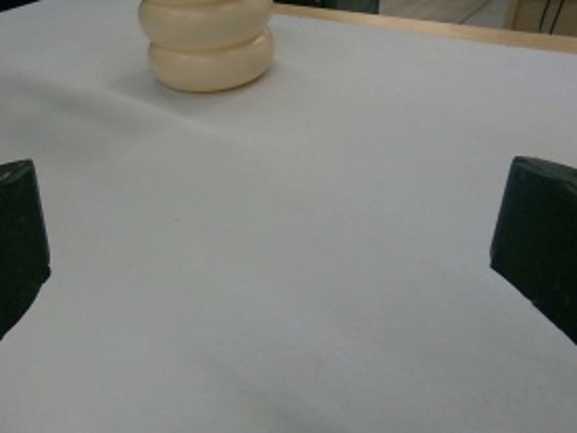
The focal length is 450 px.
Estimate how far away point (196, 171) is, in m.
0.261
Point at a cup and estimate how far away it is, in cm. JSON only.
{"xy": [205, 13], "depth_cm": 30.9}
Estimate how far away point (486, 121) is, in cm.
27.4
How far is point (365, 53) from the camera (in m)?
0.386
